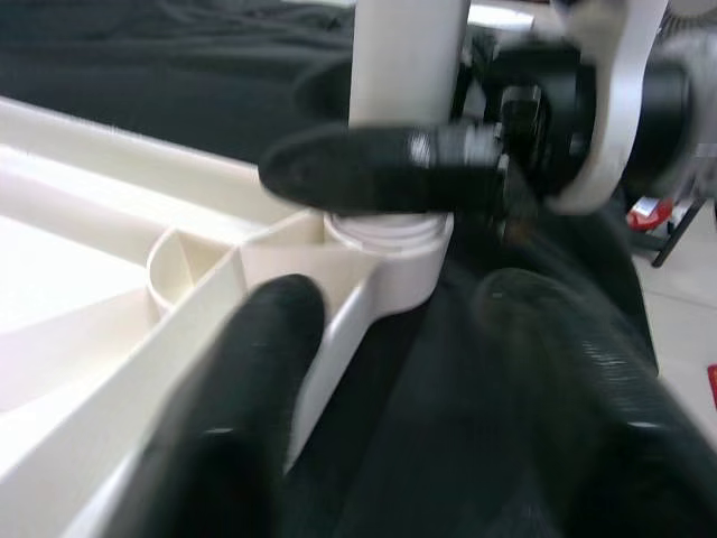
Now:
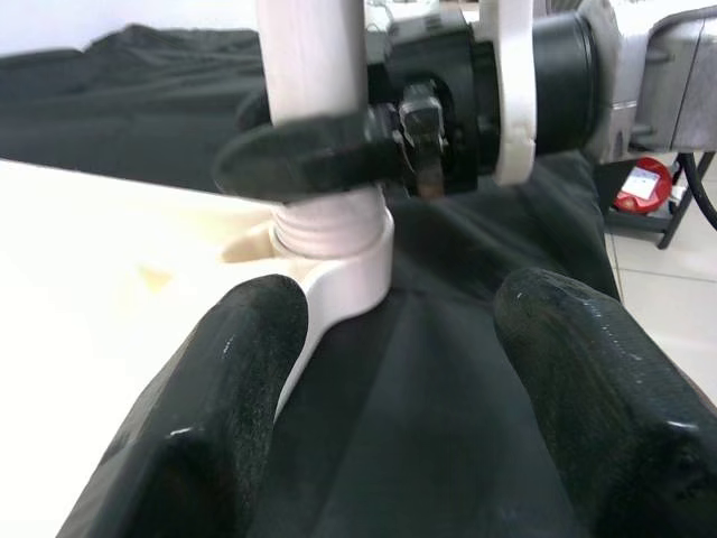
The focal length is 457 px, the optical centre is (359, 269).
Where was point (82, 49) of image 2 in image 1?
out of view
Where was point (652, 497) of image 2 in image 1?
on the gripper
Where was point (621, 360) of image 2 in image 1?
on the gripper
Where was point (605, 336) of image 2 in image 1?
on the gripper
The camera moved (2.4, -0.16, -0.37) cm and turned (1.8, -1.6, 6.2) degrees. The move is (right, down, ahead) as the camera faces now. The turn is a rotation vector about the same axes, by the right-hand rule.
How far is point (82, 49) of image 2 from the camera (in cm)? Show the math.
In image 1: out of view, so can't triangulate
Depth by eye ~ 59.1 cm
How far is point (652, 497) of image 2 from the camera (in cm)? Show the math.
In image 1: it moves with the camera, so can't triangulate
Depth by eye ~ 5.7 cm
